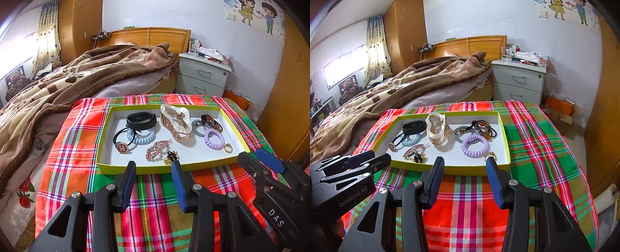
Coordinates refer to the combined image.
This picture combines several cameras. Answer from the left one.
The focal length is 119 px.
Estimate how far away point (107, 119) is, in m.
0.226
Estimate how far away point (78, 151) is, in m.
0.200
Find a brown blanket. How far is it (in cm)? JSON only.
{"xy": [77, 77], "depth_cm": 57.4}
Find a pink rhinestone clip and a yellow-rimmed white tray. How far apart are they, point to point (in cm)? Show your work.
Pink rhinestone clip: pixel (155, 150), depth ≈ 20.9 cm
Yellow-rimmed white tray: pixel (139, 169), depth ≈ 16.2 cm
Difference across the image ≈ 3.2 cm
Depth difference = 20.9 - 16.2 = 4.7 cm
Total distance = sqrt(difference across the image^2 + depth difference^2) = sqrt(3.2^2 + 4.7^2) = 5.7 cm
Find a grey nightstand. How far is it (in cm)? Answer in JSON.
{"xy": [201, 77], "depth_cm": 76.1}
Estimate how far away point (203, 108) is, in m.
0.276
